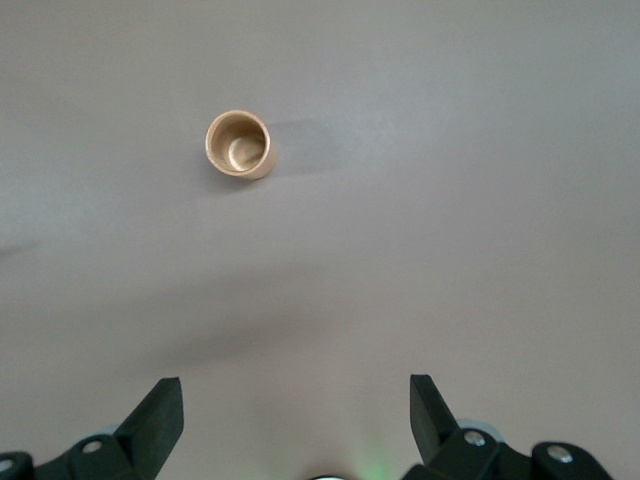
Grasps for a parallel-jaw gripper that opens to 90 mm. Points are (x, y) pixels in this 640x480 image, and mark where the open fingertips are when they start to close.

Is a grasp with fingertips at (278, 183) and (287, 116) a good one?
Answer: No

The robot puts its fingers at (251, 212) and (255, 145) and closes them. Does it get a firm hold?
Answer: No

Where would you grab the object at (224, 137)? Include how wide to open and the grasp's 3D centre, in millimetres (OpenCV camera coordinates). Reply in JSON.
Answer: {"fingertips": [[248, 109], [258, 178]], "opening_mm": 90, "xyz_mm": [-92, -129, 515]}

